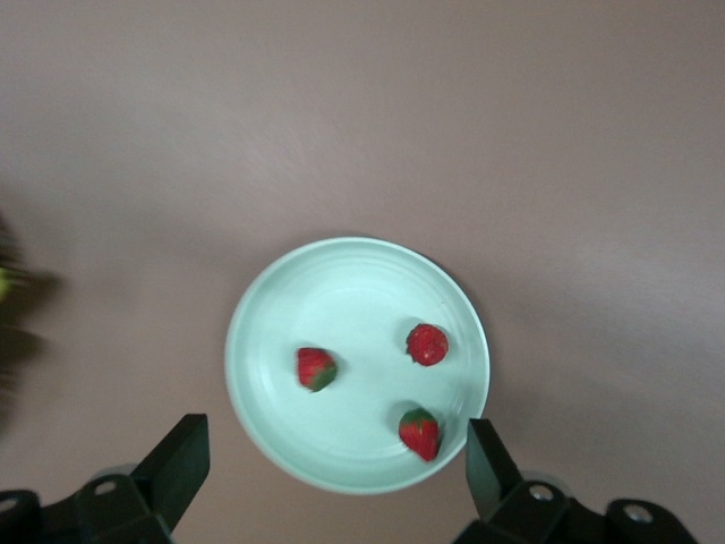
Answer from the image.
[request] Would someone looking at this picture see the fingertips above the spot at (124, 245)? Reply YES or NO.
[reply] NO.
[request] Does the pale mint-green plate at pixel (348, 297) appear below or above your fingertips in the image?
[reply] Above.
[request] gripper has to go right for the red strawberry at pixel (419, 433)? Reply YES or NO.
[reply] YES.
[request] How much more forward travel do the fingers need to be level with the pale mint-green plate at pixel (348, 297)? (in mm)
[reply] Around 187 mm.
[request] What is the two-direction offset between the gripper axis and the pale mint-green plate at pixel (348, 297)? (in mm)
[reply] Left by 4 mm, up by 30 mm.
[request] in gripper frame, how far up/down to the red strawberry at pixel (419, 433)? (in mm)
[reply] Down by 71 mm.
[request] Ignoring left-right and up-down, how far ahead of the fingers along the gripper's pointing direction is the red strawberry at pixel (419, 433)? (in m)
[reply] Around 0.162 m.
